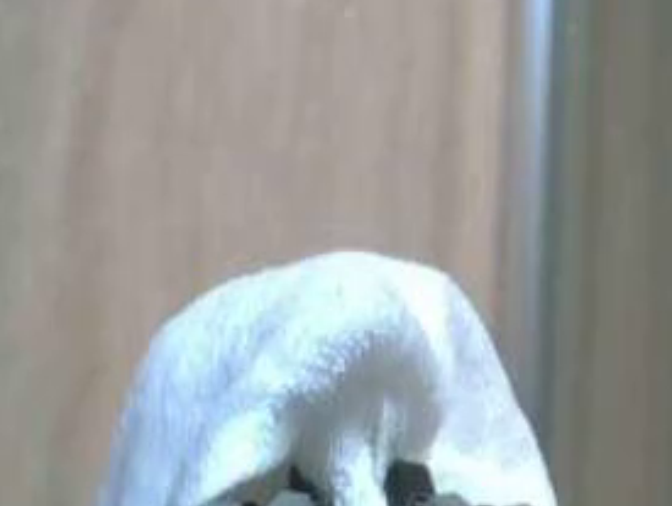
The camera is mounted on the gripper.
> Are the camera and the point at <348, 103> separated by more than 100cm?
no
> How much distance separates the camera from the point at <631, 480> (centimetres)? No need to be exact.
66
> What's the range from the camera to the point at <301, 309> (centimetres)? No need to be exact.
19
> Compute the depth of the point at <404, 475> in camera coordinates. Use centimetres. No need to be exact.
19
> For the log: distance between the point at <348, 103> and the point at <404, 475> (centimetres)? No need to be exact.
42
> Compare the point at <25, 121> with the point at <218, 341>: which one is closer to the camera?
point at <218, 341>
> How far is the point at <18, 89> located from the point at <218, 341> (centimetres)? No need to be exact.
26
